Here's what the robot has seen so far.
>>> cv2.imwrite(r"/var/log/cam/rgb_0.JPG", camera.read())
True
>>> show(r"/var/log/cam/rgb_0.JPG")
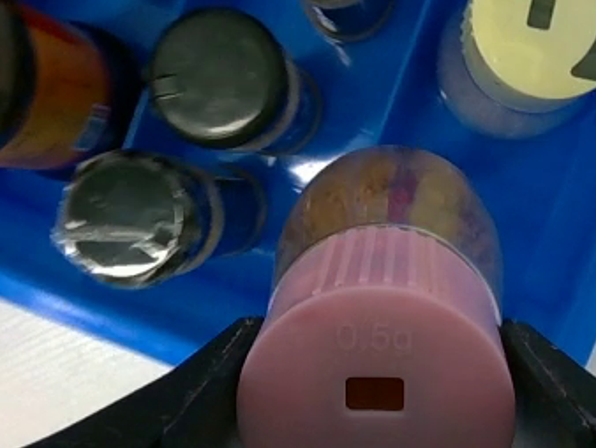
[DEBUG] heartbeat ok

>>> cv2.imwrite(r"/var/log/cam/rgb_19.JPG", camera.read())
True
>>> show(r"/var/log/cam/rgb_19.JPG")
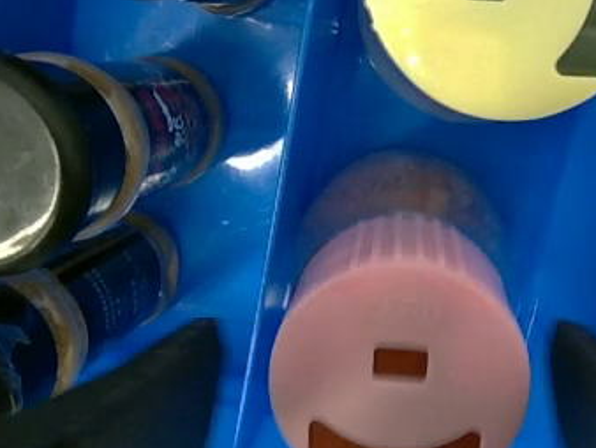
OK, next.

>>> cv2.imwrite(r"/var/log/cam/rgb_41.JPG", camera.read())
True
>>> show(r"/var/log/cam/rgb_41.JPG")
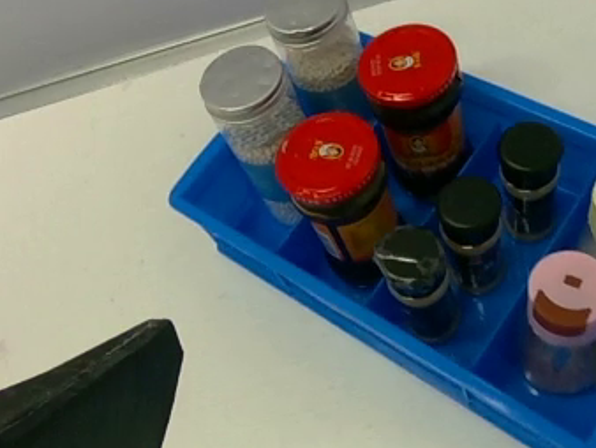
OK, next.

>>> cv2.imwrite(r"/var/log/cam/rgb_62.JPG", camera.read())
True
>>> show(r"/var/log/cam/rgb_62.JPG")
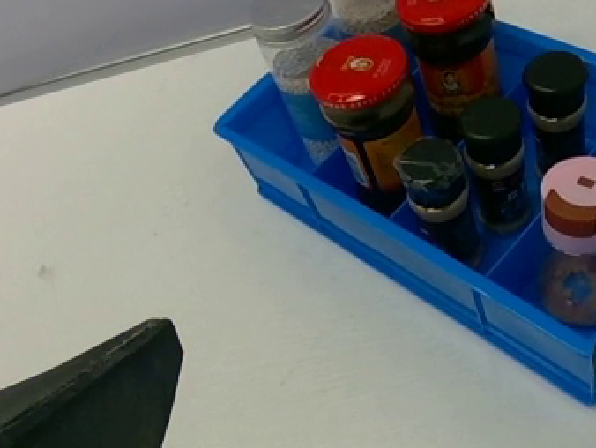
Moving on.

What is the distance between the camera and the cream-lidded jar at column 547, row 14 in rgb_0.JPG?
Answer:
The depth of the cream-lidded jar at column 547, row 14 in rgb_0.JPG is 183mm.
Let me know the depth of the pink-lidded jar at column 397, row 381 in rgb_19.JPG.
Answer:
The distance from the camera to the pink-lidded jar at column 397, row 381 in rgb_19.JPG is 117mm.
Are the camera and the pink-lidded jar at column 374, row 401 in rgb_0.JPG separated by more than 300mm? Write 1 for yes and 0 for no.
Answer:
0
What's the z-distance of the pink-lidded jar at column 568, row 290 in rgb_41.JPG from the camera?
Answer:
The z-distance from the camera to the pink-lidded jar at column 568, row 290 in rgb_41.JPG is 367mm.
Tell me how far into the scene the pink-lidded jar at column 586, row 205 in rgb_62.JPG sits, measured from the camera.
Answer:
Looking through the camera, the pink-lidded jar at column 586, row 205 in rgb_62.JPG is about 360mm away.
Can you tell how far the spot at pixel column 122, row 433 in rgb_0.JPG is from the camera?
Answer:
The distance from the camera to the spot at pixel column 122, row 433 in rgb_0.JPG is 89mm.
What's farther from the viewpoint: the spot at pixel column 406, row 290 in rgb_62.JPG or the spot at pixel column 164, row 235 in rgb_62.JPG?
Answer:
Of the spot at pixel column 406, row 290 in rgb_62.JPG and the spot at pixel column 164, row 235 in rgb_62.JPG, the camera is farther from the spot at pixel column 164, row 235 in rgb_62.JPG.
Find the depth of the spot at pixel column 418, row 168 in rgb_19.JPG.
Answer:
The depth of the spot at pixel column 418, row 168 in rgb_19.JPG is 192mm.
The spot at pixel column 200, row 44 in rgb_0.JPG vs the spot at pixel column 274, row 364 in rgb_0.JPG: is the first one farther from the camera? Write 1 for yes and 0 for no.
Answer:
1
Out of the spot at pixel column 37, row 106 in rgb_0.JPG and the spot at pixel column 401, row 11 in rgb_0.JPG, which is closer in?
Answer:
Between the spot at pixel column 37, row 106 in rgb_0.JPG and the spot at pixel column 401, row 11 in rgb_0.JPG, the one closer to the camera is the spot at pixel column 37, row 106 in rgb_0.JPG.
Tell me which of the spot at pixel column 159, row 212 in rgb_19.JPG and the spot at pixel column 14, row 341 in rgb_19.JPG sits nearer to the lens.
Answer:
In the comparison between the spot at pixel column 159, row 212 in rgb_19.JPG and the spot at pixel column 14, row 341 in rgb_19.JPG, the closer to the camera is the spot at pixel column 14, row 341 in rgb_19.JPG.
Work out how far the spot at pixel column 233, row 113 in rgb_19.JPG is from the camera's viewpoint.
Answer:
From the lens, the spot at pixel column 233, row 113 in rgb_19.JPG is about 224mm away.
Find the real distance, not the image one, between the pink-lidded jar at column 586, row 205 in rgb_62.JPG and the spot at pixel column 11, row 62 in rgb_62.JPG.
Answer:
A straight line from the pink-lidded jar at column 586, row 205 in rgb_62.JPG to the spot at pixel column 11, row 62 in rgb_62.JPG would be 707mm long.
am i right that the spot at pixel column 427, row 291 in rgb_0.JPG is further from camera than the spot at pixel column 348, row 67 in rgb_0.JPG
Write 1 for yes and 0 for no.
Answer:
0
